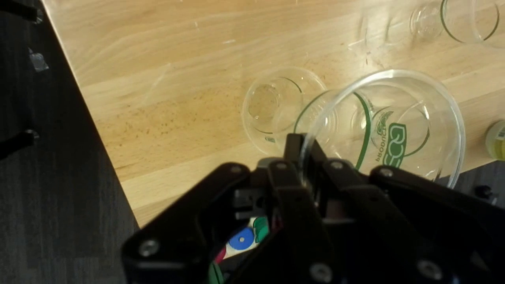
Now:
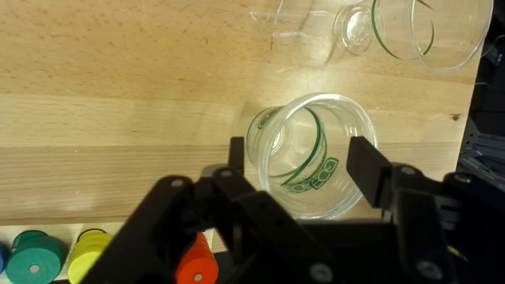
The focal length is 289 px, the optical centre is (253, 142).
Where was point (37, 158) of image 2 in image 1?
hidden
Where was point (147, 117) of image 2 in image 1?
hidden
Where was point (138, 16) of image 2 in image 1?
[281, 81]
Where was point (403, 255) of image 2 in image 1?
on the gripper
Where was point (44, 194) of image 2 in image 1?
hidden
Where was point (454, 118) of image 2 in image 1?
out of view
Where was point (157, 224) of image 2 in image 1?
on the gripper
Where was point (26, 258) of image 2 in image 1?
hidden
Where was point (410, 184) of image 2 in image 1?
on the gripper
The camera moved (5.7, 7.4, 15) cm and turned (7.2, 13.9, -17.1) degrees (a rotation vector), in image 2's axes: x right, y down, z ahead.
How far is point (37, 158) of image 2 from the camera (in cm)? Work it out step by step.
Match in image 1: hidden, so can't triangulate
Estimated depth ≈ 23.8 cm
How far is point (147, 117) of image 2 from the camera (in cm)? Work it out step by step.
Match in image 1: hidden, so can't triangulate
Estimated depth ≈ 26.1 cm
